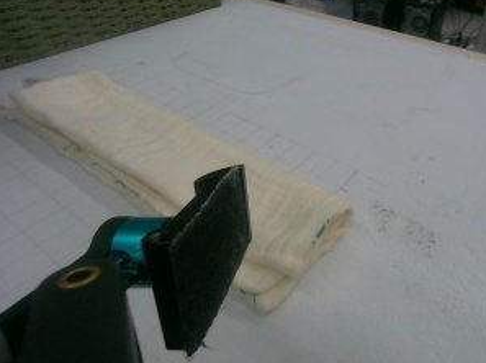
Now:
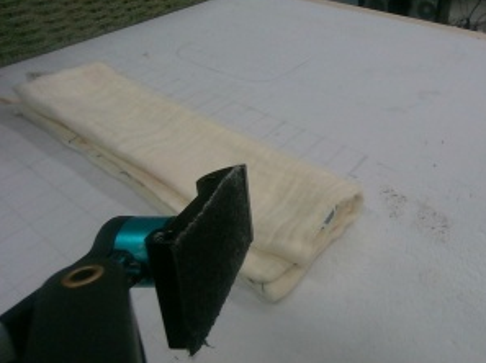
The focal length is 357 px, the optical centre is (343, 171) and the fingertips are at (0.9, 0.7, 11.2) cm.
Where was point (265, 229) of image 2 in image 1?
[258, 242]
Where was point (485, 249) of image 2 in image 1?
[469, 264]
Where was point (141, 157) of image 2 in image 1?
[136, 167]
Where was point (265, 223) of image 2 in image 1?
[258, 235]
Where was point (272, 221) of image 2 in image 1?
[264, 234]
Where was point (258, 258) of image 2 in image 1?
[250, 269]
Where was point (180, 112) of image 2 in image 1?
[176, 122]
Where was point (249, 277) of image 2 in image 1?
[241, 288]
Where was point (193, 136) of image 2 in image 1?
[189, 147]
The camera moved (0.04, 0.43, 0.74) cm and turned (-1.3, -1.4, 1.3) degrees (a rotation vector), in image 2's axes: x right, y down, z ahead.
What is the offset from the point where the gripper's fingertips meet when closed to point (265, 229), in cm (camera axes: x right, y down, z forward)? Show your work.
Same point in image 1: (258, 242)
Lens distortion: small
Corrected for the turn = (258, 242) rotated by (1.3, 1.4, -1.3) degrees = (269, 235)
Disparity in y = 235 - 229 = 6 px, too small to triangulate
Depth: about 18.8 cm
Right of the camera = (x - centre x) * depth / focal length = (265 - 343) * 18.8 / 357 = -4.1 cm
Down from the camera = (y - centre y) * depth / focal length = (229 - 171) * 18.8 / 357 = 3.1 cm
From the fingertips = (right, down, depth) - fingertips = (-4.1, 3.1, 18.8) - (0.9, 0.7, 11.2) = (-5.0, 2.4, 7.6) cm
Between the fingers? no
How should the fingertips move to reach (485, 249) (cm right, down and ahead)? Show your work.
Same point in image 1: (469, 264)
Lens distortion: small
Corrected for the turn = (469, 264) rotated by (1.3, 1.4, -1.3) degrees = (480, 253)
Disparity in x = 480 - 485 = -5 px, too small to triangulate
Depth: about 19.9 cm
Right of the camera = (x - centre x) * depth / focal length = (485 - 343) * 19.9 / 357 = 7.9 cm
Down from the camera = (y - centre y) * depth / focal length = (249 - 171) * 19.9 / 357 = 4.3 cm
From the fingertips = (right, down, depth) - fingertips = (7.9, 4.3, 19.9) - (0.9, 0.7, 11.2) = (7.0, 3.6, 8.7) cm
Between the fingers? no
